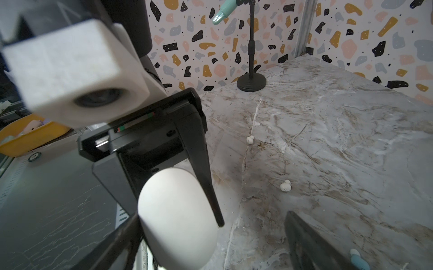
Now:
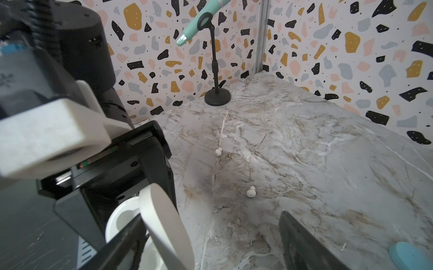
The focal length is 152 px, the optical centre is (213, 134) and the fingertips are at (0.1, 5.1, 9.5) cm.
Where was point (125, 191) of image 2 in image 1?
[159, 164]
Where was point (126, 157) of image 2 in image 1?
[163, 124]
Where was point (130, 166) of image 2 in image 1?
[166, 135]
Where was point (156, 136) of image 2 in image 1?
[194, 105]
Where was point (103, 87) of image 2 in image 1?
[140, 47]
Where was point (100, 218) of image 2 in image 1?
[136, 187]
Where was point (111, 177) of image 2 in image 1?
[147, 145]
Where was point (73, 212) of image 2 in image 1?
[111, 177]
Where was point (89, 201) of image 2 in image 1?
[125, 167]
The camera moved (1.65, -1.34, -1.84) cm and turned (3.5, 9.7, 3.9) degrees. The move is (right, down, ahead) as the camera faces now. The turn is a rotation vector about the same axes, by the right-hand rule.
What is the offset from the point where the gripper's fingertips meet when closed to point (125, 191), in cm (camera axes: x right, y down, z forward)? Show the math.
In image 1: (159, 164)
Lens distortion: small, but non-square pixels can throw off triangulation
Depth ~ 14.7 cm
Right of the camera ~ -8.5 cm
Down from the camera ~ 5.2 cm
From the fingertips = (right, down, depth) - fingertips = (-8.5, 5.2, 14.7) - (0.1, 5.1, 9.5) = (-8.6, 0.1, 5.2) cm
Would closing now pinch that exact spot? no
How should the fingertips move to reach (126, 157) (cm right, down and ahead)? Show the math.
In image 1: (163, 124)
Lens distortion: small, but non-square pixels can throw off triangulation
Depth ~ 13.1 cm
Right of the camera = (x - centre x) * depth / focal length = (126 - 213) * 13.1 / 152 = -7.5 cm
Down from the camera = (y - centre y) * depth / focal length = (157 - 134) * 13.1 / 152 = 2.0 cm
From the fingertips = (right, down, depth) - fingertips = (-7.5, 2.0, 13.1) - (0.1, 5.1, 9.5) = (-7.6, -3.1, 3.6) cm
Would closing now pinch that exact spot? no
